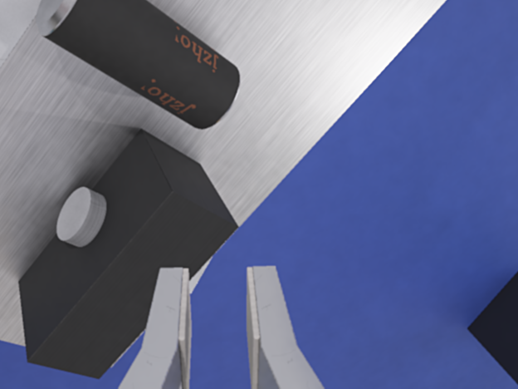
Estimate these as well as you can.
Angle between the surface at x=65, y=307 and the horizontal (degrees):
89°
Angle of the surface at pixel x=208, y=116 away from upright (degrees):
69°
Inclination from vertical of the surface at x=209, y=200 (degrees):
0°
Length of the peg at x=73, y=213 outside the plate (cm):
1.4 centimetres
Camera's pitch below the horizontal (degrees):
46°
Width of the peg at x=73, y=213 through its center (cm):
4.3 centimetres
